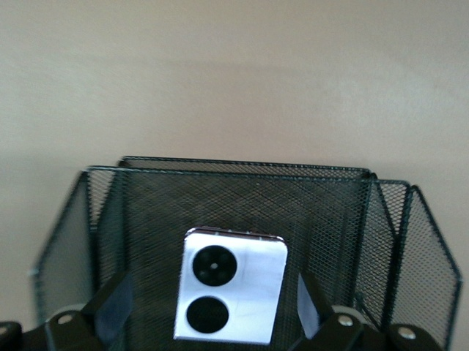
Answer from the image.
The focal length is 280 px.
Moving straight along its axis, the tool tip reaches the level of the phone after 3.6 centimeters.
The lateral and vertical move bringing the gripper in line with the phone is 0.7 centimeters to the right and 2.3 centimeters down.
